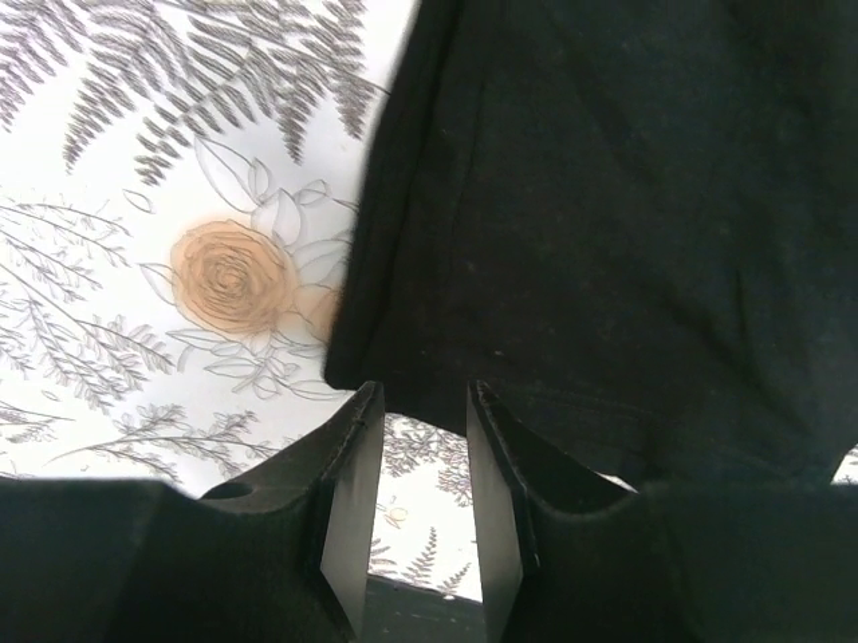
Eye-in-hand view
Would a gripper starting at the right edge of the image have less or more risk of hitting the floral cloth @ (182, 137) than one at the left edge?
Less
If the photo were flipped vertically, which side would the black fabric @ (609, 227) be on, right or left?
Right
